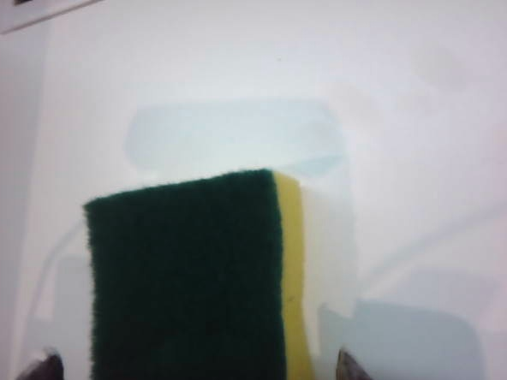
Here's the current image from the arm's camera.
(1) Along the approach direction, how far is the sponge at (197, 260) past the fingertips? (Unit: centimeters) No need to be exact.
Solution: 3 centimeters
